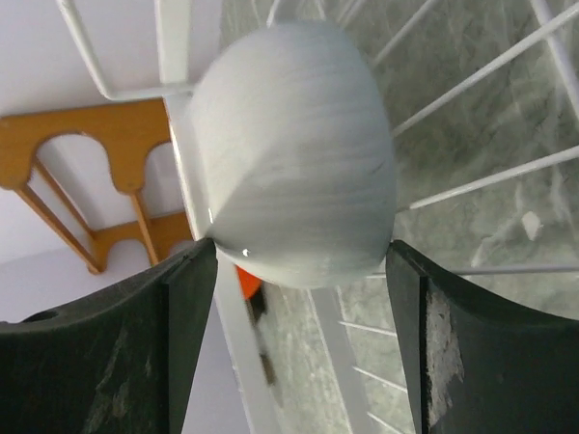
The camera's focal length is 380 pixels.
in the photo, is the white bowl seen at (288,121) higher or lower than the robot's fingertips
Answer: higher
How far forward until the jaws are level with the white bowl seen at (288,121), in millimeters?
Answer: 18 mm
